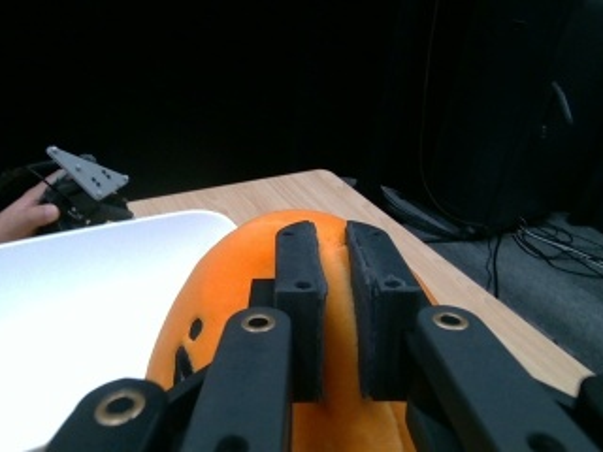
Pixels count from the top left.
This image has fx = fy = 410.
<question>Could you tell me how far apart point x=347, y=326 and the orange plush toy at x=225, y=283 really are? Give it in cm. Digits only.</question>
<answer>4</answer>
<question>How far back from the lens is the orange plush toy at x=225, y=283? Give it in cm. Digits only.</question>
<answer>12</answer>
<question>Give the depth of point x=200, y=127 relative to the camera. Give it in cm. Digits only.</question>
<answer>134</answer>
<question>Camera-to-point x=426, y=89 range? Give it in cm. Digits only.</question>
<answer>167</answer>
